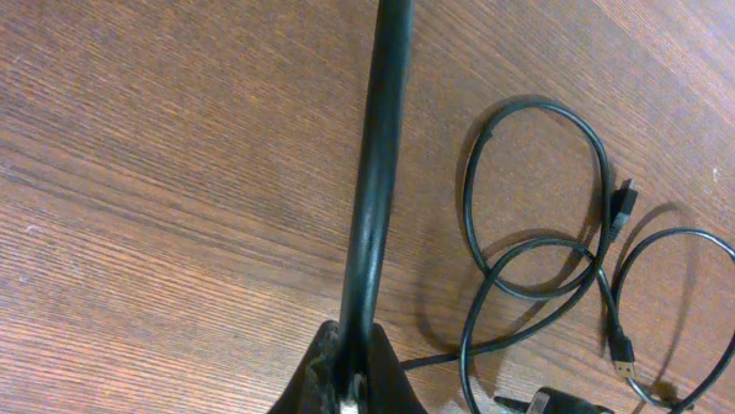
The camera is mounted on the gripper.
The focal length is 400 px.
The straight-line distance between the surface at (106, 348) and the surface at (525, 229) is 10 in.
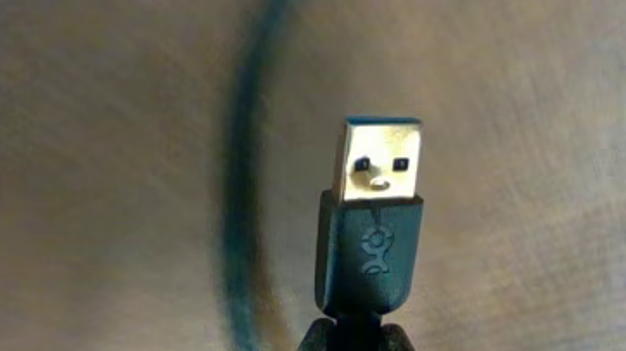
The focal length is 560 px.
The straight-line distance between the surface at (147, 80) and the surface at (241, 26) is 1 in.
